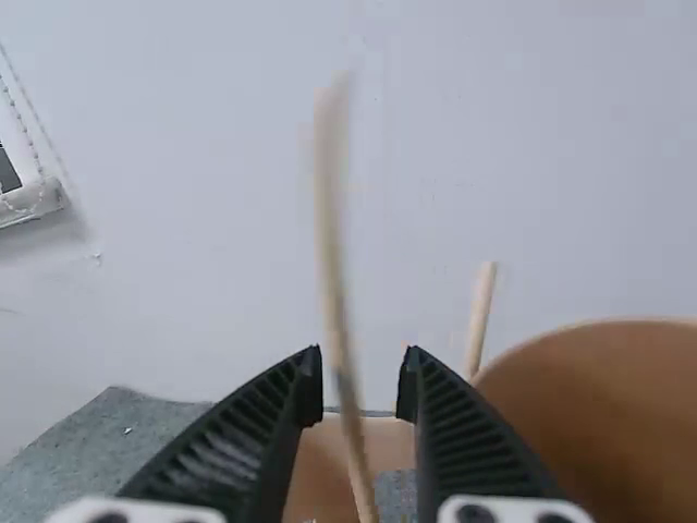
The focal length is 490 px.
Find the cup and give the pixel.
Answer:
(594, 404)

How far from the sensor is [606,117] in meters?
0.276

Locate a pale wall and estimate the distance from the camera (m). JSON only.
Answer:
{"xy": [523, 131], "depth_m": 0.298}

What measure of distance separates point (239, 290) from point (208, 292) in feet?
0.128

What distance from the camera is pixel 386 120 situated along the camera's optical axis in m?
0.330

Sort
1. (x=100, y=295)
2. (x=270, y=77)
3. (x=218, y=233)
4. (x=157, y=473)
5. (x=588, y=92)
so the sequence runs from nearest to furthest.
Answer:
(x=157, y=473) → (x=588, y=92) → (x=270, y=77) → (x=218, y=233) → (x=100, y=295)

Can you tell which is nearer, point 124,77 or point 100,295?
point 124,77

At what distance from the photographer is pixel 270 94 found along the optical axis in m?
0.355

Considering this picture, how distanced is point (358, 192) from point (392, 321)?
11.3 cm

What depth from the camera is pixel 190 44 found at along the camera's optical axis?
0.362 m

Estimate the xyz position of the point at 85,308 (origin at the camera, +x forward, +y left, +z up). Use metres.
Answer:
(0.582, 0.323, -0.055)

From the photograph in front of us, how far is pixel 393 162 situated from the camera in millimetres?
342

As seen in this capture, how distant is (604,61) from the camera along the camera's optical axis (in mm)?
264

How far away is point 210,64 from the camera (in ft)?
1.193

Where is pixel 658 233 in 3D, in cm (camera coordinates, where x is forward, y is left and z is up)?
(29.3, -17.8, 1.7)

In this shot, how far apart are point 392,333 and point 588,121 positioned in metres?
0.218

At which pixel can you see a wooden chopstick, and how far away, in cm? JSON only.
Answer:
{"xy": [332, 218], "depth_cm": 38.5}

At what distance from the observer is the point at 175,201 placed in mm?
444

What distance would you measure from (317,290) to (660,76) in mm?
283

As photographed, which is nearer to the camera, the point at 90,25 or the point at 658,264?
the point at 658,264
